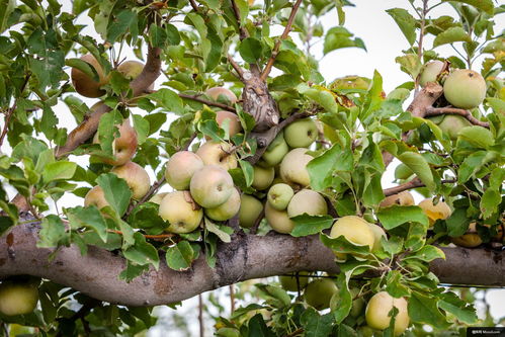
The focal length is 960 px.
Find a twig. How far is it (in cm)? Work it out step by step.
Position in the image: (455, 111)
Opposite edges: (427, 108), (488, 122)
Apparent size = √((488 − 427)² + (122 − 108)²) = 63 px
True size ≈ 11.5 cm
Depth = focal length × true size / apparent size = 960 × 11.5 / 63 = 175.2 cm
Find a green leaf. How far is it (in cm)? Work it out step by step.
Position in the image: (401, 216)
Opposite edges: (377, 217), (427, 217)
Apparent size = 427 − 377 = 50 px
True size ≈ 7.9 cm
Depth = focal length × true size / apparent size = 960 × 7.9 / 50 = 151.7 cm
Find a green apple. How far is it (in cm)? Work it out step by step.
Position in the image: (212, 186)
Opposite edges: (194, 199), (229, 173)
Apparent size = √((229 − 194)² + (199 − 173)²) = 44 px
True size ≈ 6.8 cm
Depth = focal length × true size / apparent size = 960 × 6.8 / 44 = 148.4 cm
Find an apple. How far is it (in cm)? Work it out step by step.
Position in the image: (120, 145)
Opposite edges: (109, 164), (132, 128)
Apparent size = √((132 − 109)² + (164 − 128)²) = 43 px
True size ≈ 7.2 cm
Depth = focal length × true size / apparent size = 960 × 7.2 / 43 = 160.7 cm
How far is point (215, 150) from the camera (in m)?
1.609
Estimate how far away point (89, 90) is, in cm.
172.0
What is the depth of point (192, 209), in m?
1.547
